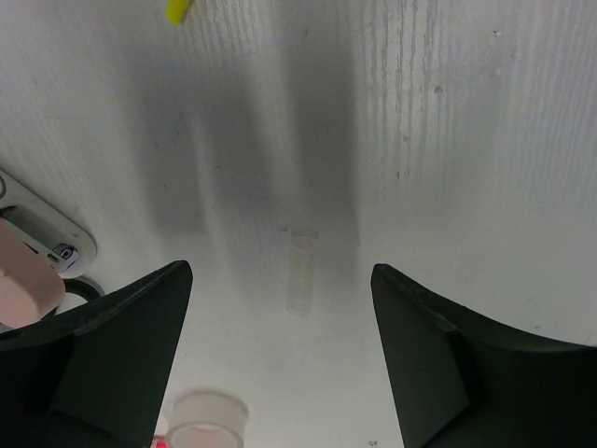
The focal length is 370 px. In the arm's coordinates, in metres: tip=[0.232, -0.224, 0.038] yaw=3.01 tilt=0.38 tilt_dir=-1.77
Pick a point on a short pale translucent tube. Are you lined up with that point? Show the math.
Short pale translucent tube: at (301, 272)
Going straight down, the gripper lands at: (282, 245)
Error right in the image ≈ 0.009 m
Error up in the image ≈ -0.016 m
Image right, in the arm's axes = (cos(yaw), sin(yaw)) = (cos(3.01), sin(3.01)) = (-0.991, 0.131)
Image up, in the arm's axes = (-sin(yaw), cos(yaw)) = (-0.131, -0.991)
Move = error right * image right + error up * image up = 0.009 * (-0.991, 0.131) + (-0.016) * (-0.131, -0.991) = (-0.007, 0.017) m
Goal = tip + move = (0.232, -0.224) + (-0.007, 0.017) = (0.225, -0.207) m
Length of the move = sqrt((-0.007)^2 + 0.017^2) = 0.018 m
Lined up (within 0.02 m)? 0.018 < 0.02, so yes
